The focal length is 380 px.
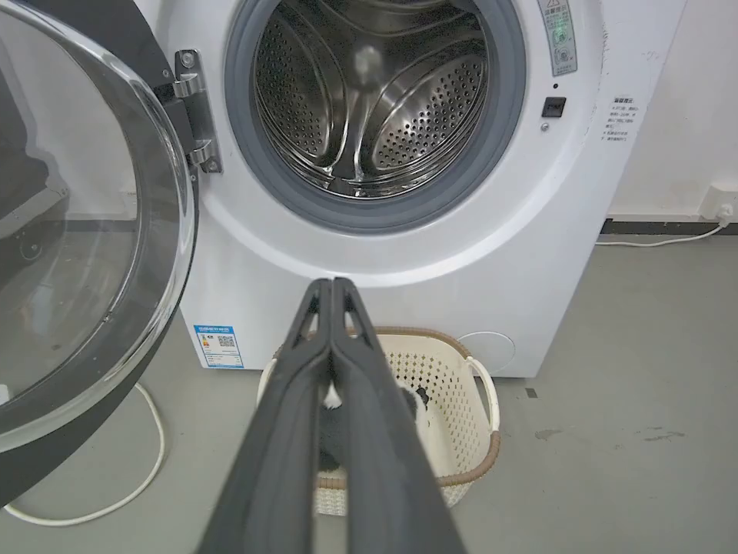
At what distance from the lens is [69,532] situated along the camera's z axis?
19.26 inches

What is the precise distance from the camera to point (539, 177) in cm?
47.3

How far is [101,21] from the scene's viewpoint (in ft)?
0.90

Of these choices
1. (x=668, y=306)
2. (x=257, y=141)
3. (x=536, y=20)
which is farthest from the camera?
(x=668, y=306)

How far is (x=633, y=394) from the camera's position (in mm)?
697

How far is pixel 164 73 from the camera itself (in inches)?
13.93

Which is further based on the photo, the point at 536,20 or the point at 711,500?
the point at 711,500

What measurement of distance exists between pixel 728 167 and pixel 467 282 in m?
0.97

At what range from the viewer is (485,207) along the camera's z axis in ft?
1.64

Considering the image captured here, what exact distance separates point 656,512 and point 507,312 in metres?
0.34

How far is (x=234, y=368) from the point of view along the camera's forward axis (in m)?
0.68

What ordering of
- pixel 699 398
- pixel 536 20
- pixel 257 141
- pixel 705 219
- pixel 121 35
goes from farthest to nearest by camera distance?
pixel 705 219, pixel 699 398, pixel 257 141, pixel 536 20, pixel 121 35

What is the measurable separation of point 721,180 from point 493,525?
43.28 inches

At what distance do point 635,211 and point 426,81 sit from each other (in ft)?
2.49

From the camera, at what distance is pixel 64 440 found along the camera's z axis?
324mm

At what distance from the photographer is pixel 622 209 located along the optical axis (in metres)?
1.07

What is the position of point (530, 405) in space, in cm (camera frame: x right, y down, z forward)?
(28.1, 22.6, 67.7)

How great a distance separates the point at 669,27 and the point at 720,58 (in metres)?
0.75

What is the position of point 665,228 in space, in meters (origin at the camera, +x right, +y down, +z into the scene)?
(0.841, -0.137, 1.093)

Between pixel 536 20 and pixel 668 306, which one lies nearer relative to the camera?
pixel 536 20

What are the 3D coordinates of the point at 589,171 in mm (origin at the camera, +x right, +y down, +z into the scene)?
(258, -124, 450)

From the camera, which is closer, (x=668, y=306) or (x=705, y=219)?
(x=668, y=306)

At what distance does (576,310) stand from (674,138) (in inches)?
20.79
